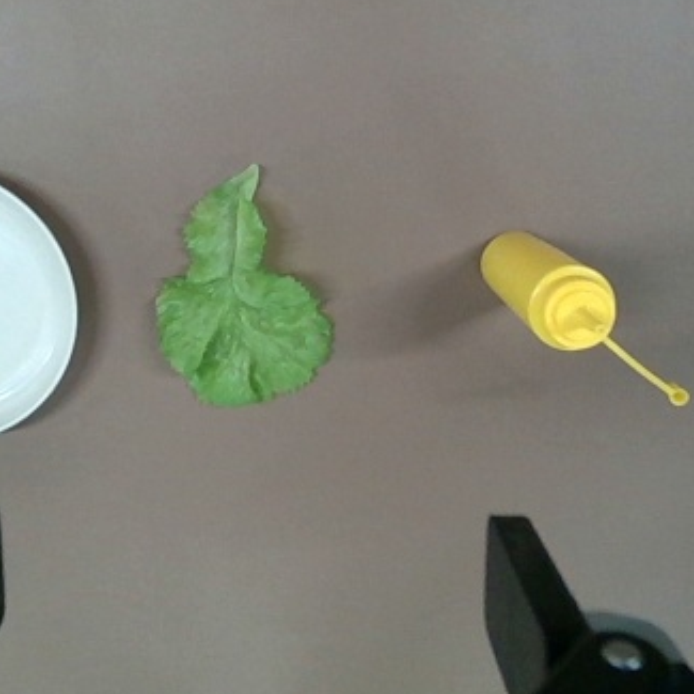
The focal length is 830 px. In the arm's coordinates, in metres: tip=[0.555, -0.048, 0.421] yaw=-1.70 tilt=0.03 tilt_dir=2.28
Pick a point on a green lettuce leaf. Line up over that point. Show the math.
Green lettuce leaf: at (246, 332)
Going straight down, the gripper lands at: (296, 236)
Error right in the image ≈ -0.035 m
Error up in the image ≈ -0.066 m
Image right, in the arm's axes = (cos(yaw), sin(yaw)) = (cos(-1.70), sin(-1.70)) = (-0.129, -0.992)
Image up, in the arm's axes = (-sin(yaw), cos(yaw)) = (0.992, -0.129)
Move = error right * image right + error up * image up = -0.035 * (-0.129, -0.992) + (-0.066) * (0.992, -0.129) = (-0.061, 0.043) m
Target = tip + move = (0.555, -0.048) + (-0.061, 0.043) = (0.494, -0.005) m
Length of the move = sqrt((-0.061)^2 + 0.043^2) = 0.075 m
Lined up before moving (within 0.02 m)? 0.075 >= 0.02, so no
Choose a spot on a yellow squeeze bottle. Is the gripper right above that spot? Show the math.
Yellow squeeze bottle: at (560, 295)
Going straight down, the gripper lands at: (296, 236)
Error right in the image ≈ 0.143 m
Error up in the image ≈ -0.013 m
Image right, in the arm's axes = (cos(yaw), sin(yaw)) = (cos(-1.70), sin(-1.70)) = (-0.129, -0.992)
Image up, in the arm's axes = (-sin(yaw), cos(yaw)) = (0.992, -0.129)
Move = error right * image right + error up * image up = 0.143 * (-0.129, -0.992) + (-0.013) * (0.992, -0.129) = (-0.031, -0.140) m
Target = tip + move = (0.555, -0.048) + (-0.031, -0.140) = (0.524, -0.188) m
Length of the move = sqrt((-0.031)^2 + (-0.140)^2) = 0.143 m
Lined up (within 0.02 m)? 0.143 >= 0.02, so no
